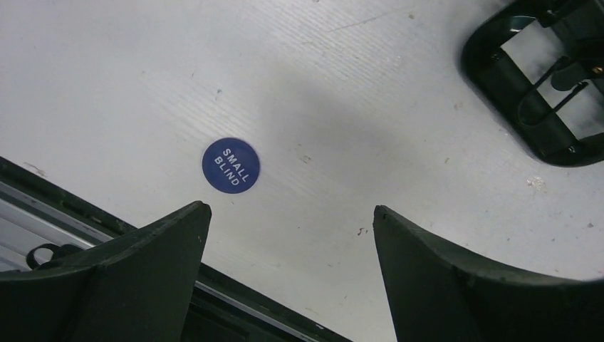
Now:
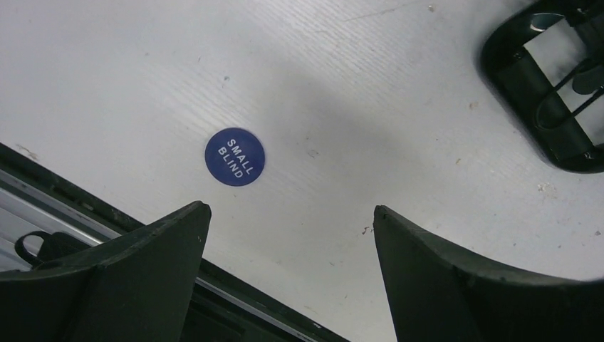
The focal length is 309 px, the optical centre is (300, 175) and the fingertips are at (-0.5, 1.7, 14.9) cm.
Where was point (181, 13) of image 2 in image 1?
[174, 31]
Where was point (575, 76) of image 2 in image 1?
[554, 73]
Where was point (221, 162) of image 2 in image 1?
[218, 171]
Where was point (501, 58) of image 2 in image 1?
[481, 59]
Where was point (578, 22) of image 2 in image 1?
[550, 23]
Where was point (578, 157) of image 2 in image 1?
[563, 152]
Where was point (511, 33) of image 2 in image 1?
[491, 35]
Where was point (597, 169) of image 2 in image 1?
[583, 162]
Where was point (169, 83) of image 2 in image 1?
[165, 97]
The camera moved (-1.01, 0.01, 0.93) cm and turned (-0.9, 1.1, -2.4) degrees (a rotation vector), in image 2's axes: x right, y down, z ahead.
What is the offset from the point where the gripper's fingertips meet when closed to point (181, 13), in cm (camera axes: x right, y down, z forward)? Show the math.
In image 1: (174, 31)
Lens distortion: small
With the camera's turn undone = (174, 31) rotated by (0.9, -1.1, 2.4) degrees = (172, 19)
Shift in x = 172 − 181 = -9 px, too small to triangulate
Depth by eye ≈ 21.5 cm
Right of the camera = (x − centre x) × depth ÷ focal length = (181 − 300) × 21.5 ÷ 309 = -8.3 cm
Down from the camera = (y − centre y) × depth ÷ focal length = (13 − 175) × 21.5 ÷ 309 = -11.3 cm
Offset = (right, down, depth) − fingertips = (-8.3, -11.3, 21.5) − (-0.5, 1.7, 14.9) = (-7.8, -13.0, 6.6) cm
Would the fingertips close on that exact spot? no
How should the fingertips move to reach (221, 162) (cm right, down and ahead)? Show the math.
In image 1: (218, 171)
Lens distortion: small
With the camera's turn undone = (218, 171) rotated by (0.9, -1.1, 2.4) degrees = (212, 163)
Shift in x = 212 − 221 = -9 px, too small to triangulate
Depth by eye ≈ 24.7 cm
Right of the camera = (x − centre x) × depth ÷ focal length = (221 − 300) × 24.7 ÷ 309 = -6.3 cm
Down from the camera = (y − centre y) × depth ÷ focal length = (162 − 175) × 24.7 ÷ 309 = -1.0 cm
Offset = (right, down, depth) − fingertips = (-6.3, -1.0, 24.7) − (-0.5, 1.7, 14.9) = (-5.8, -2.7, 9.8) cm
Would the fingertips close on that exact spot? no
